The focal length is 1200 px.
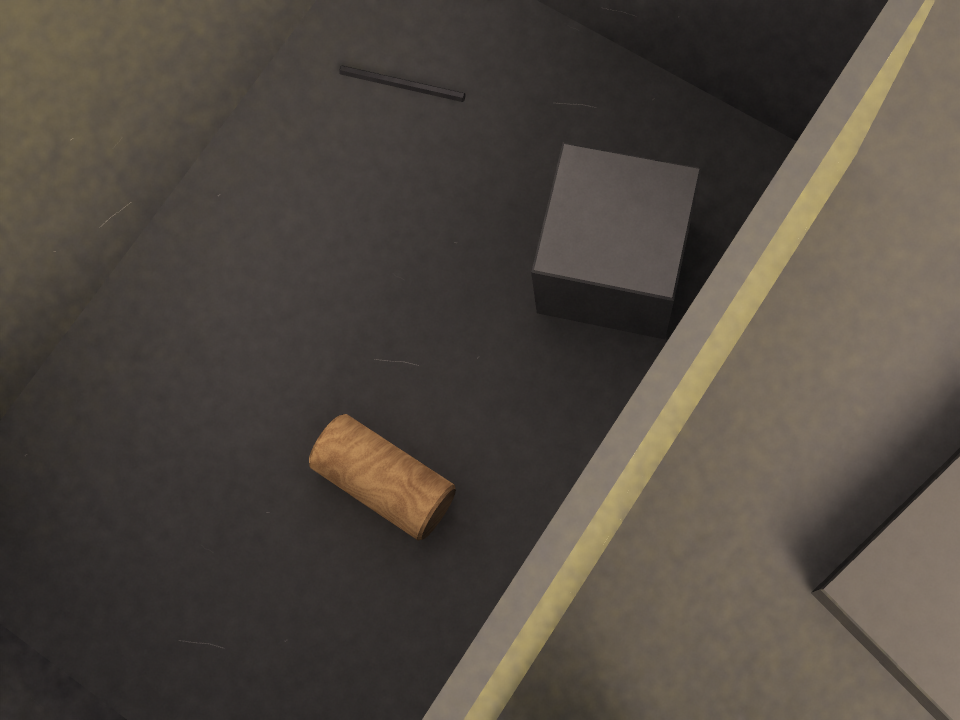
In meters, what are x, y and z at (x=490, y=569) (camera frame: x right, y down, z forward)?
(0.004, 0.086, 0.494)

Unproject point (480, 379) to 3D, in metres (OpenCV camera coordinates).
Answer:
(0.000, 0.008, 0.515)

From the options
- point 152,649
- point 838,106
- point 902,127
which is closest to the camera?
point 838,106

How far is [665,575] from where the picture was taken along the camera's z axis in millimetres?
490

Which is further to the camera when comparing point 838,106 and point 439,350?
point 439,350

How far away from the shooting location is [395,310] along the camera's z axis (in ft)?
1.73

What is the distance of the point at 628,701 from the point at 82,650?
0.740 ft

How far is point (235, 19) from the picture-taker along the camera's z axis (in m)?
0.52

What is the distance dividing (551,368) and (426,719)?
0.22 metres

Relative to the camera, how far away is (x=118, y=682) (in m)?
0.49

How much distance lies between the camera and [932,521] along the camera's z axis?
46.6 cm

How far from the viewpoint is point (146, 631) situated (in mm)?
500

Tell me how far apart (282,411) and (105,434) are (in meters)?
0.08

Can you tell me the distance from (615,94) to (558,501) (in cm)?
18.6

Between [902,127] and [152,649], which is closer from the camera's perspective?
[152,649]

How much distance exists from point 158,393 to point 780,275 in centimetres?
27.5

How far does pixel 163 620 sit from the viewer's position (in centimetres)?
50.0

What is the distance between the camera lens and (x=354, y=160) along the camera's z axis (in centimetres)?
54.6

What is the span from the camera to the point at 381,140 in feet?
1.80

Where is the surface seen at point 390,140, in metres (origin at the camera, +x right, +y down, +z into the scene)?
(-0.041, -0.100, 0.547)

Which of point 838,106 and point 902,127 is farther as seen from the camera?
point 902,127

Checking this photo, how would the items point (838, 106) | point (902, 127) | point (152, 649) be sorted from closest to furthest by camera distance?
point (838, 106), point (152, 649), point (902, 127)

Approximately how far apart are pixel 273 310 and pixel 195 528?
10.0 cm
